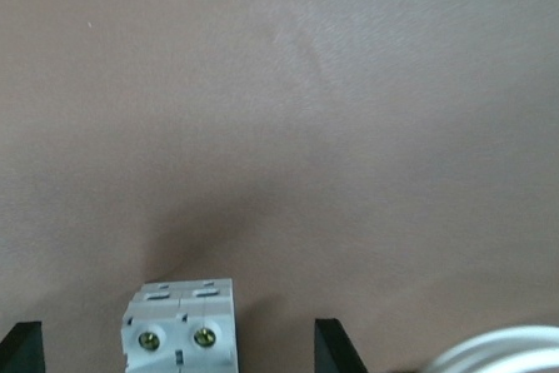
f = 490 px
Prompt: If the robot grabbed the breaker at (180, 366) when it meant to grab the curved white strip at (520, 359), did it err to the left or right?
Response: Left

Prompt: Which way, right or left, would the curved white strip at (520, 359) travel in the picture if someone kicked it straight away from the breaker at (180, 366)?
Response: Right

